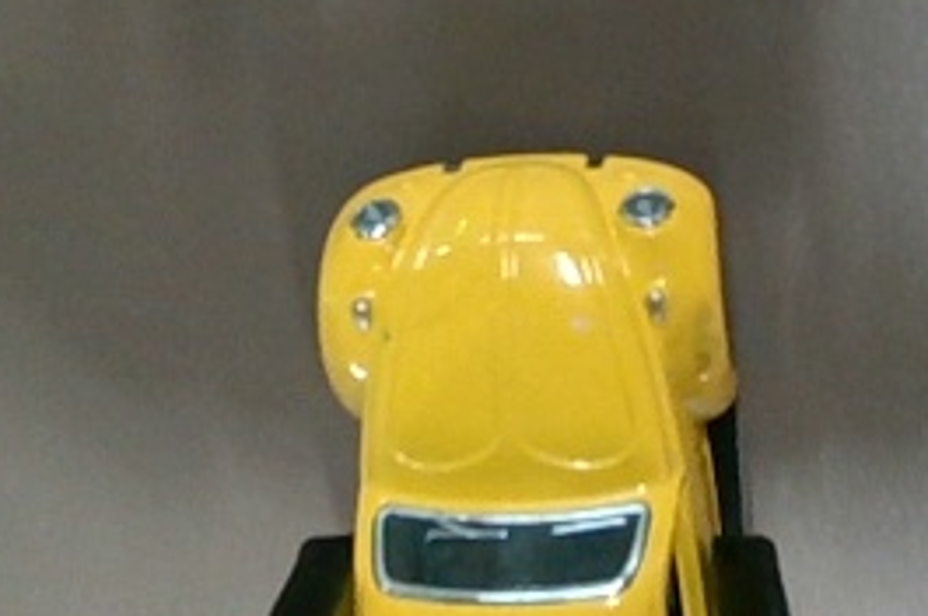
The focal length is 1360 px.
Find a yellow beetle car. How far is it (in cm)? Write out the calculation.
Location: (527, 355)
Edge pixels: (355, 571), (714, 533)
Size in the image = √((714 − 355)² + (571 − 533)²) = 361 px
True size ≈ 3.7 cm
Depth = focal length × true size / size in the image = 1360 × 3.7 / 361 = 13.9 cm
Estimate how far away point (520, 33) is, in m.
0.162
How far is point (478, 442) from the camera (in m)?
0.136
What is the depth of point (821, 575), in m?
0.169
